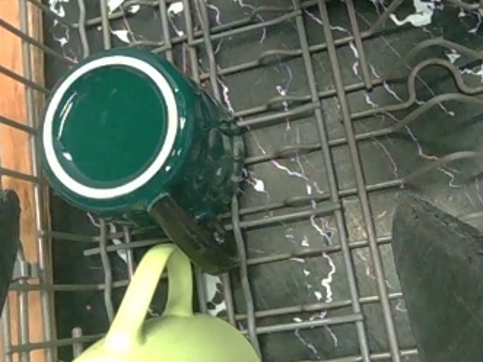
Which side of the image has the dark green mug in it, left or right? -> left
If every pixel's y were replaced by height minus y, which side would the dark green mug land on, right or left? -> left
